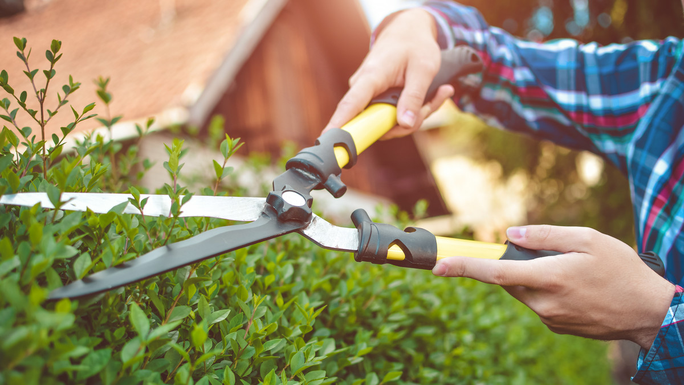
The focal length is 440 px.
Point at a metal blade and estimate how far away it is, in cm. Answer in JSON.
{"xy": [177, 256], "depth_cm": 27.9}
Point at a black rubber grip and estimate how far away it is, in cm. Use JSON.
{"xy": [533, 254], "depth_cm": 38.8}
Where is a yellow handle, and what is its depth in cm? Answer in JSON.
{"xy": [457, 249], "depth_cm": 37.9}
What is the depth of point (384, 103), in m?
0.505
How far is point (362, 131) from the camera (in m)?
0.469
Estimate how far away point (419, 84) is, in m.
0.500
